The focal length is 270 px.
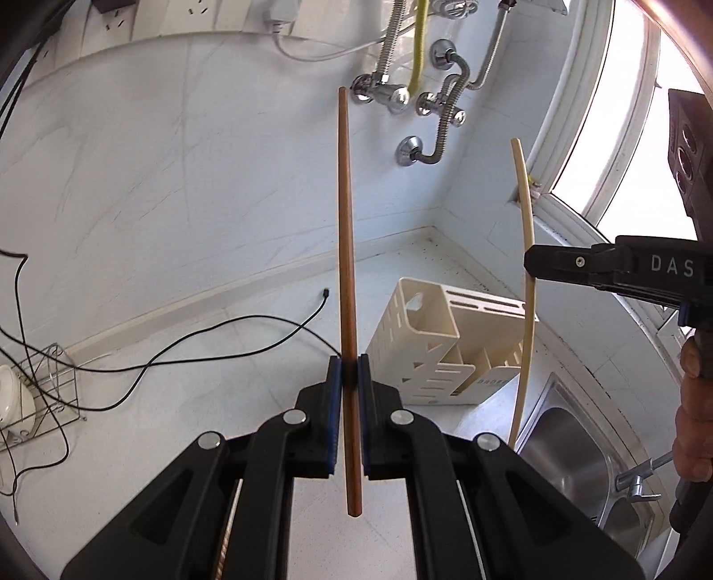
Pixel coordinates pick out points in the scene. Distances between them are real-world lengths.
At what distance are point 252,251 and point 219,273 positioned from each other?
0.062 meters

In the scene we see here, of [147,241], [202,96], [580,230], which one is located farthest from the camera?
[580,230]

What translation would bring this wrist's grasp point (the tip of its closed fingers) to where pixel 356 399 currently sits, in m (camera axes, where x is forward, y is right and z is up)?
(-0.007, 0.002, -0.013)

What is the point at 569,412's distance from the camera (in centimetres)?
42.6

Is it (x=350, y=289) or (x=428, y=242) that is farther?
(x=428, y=242)

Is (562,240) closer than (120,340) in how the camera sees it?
No

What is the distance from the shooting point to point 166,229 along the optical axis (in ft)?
0.917

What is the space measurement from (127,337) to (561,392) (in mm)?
836

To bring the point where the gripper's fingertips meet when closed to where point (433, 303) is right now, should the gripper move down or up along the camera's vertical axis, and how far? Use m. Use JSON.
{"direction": "up", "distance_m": 0.030}

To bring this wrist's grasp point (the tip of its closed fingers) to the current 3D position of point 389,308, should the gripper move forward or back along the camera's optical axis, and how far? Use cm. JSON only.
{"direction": "forward", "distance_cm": 17.9}

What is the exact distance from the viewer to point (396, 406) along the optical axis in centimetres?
8.7

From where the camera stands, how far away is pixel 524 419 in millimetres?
390

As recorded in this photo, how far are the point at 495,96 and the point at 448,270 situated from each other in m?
0.456

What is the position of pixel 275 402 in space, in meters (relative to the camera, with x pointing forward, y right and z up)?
(0.338, -0.103, -0.137)

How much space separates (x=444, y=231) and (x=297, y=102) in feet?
1.775

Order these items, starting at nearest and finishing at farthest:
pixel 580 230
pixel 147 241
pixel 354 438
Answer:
pixel 354 438 < pixel 147 241 < pixel 580 230

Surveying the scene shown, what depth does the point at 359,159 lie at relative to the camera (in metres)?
0.403

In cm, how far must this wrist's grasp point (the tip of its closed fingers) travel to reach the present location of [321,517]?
25.0

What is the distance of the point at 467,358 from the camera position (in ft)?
1.177

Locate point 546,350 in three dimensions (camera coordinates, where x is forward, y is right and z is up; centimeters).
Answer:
(53.3, 46.9, -12.2)

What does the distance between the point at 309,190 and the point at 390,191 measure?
19.2 cm

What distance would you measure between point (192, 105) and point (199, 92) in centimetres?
1.6

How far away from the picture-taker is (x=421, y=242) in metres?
0.707

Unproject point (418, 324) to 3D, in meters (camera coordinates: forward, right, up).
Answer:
(0.349, 0.086, -0.032)

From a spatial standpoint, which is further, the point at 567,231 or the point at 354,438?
the point at 567,231

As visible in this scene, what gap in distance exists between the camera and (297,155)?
33.2cm

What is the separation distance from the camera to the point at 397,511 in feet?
0.864
